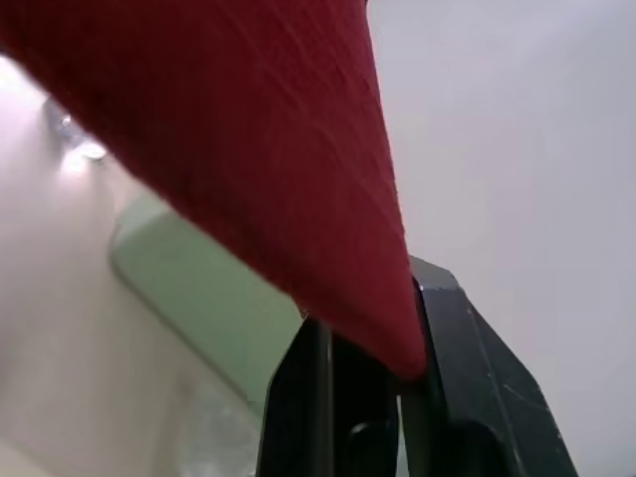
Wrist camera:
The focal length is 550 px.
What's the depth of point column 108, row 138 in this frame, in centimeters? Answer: Around 6.2 cm.
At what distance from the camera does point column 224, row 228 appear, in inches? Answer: Around 2.7 in.
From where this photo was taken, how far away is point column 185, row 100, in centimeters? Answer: Around 6.5 cm.
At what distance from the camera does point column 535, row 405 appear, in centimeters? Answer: Around 6.3 cm.
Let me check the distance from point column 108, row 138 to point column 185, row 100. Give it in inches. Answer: Around 0.4 in.
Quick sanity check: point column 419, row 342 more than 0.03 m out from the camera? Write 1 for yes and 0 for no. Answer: 1
